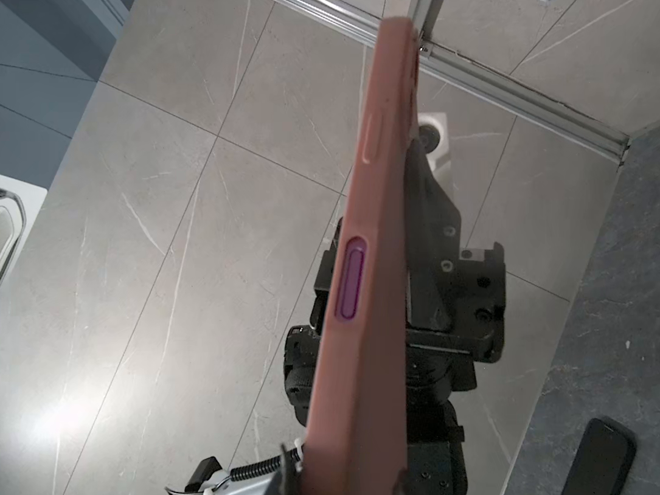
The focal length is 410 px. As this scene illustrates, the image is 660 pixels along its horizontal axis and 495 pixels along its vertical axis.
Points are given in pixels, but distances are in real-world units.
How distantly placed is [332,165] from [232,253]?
0.240 metres

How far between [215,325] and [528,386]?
1.902 feet

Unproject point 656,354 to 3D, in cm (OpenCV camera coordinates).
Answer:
(38.0, 11.7, 45.9)

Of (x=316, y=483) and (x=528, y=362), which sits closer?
(x=316, y=483)

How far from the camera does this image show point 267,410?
0.737m

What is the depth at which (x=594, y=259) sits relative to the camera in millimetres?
649

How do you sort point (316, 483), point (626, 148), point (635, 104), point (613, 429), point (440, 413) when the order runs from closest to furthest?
point (316, 483) < point (440, 413) < point (613, 429) < point (635, 104) < point (626, 148)

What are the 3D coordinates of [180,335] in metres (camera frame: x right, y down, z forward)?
(-0.269, 0.150, 0.750)

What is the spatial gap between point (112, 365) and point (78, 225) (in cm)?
24.7

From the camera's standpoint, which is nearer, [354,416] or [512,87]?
[354,416]

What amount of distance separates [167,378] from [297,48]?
61.9 cm

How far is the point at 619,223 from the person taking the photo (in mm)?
621

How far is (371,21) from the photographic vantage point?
75.3cm

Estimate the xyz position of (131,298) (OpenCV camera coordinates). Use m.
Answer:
(-0.360, 0.087, 0.756)

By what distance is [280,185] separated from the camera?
76.4 cm

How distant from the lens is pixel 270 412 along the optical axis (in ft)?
2.417

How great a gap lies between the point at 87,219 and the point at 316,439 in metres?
0.814

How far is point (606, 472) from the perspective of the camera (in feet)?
1.482

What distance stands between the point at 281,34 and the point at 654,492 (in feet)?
2.731

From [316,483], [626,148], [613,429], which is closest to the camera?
[316,483]

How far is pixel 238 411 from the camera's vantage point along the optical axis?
739 mm

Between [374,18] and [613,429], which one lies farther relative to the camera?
[374,18]

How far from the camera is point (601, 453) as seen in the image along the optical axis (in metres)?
0.465
